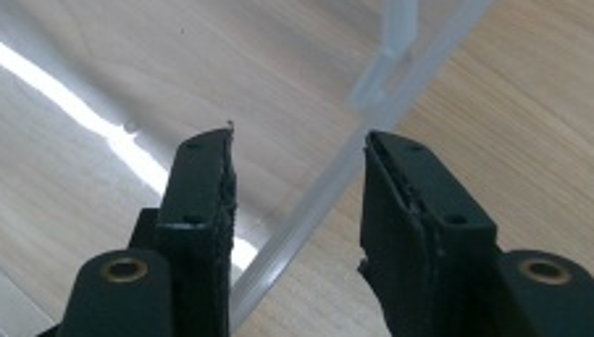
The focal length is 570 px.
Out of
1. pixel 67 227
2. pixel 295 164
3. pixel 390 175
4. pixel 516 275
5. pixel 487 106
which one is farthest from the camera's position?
pixel 487 106

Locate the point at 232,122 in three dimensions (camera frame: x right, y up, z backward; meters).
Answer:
(-0.025, 0.018, -0.218)

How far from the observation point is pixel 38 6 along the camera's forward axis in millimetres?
225

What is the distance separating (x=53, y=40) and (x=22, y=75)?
0.02 m

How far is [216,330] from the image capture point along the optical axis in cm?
7.8

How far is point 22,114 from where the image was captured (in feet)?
0.68

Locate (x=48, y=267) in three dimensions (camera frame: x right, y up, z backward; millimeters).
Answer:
(-84, -33, -188)

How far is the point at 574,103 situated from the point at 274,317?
15.1 cm

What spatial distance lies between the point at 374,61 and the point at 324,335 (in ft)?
0.36

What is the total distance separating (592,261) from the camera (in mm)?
218

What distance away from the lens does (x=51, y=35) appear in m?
0.22

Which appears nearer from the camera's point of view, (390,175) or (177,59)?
(390,175)

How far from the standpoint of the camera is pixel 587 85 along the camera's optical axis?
24.8 cm

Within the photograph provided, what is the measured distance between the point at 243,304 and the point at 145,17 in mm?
123

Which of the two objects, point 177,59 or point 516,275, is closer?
point 516,275

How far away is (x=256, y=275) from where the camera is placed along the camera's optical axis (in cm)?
19.8

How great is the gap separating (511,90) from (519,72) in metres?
0.01

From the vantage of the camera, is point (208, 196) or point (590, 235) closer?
point (208, 196)

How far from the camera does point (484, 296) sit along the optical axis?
2.98 inches

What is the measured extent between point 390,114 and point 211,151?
0.14m

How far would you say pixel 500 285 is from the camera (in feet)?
0.23

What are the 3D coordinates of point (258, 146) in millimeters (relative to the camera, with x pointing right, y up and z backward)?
(-15, 9, -215)

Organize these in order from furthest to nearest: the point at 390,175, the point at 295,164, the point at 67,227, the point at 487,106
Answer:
the point at 487,106 → the point at 295,164 → the point at 67,227 → the point at 390,175
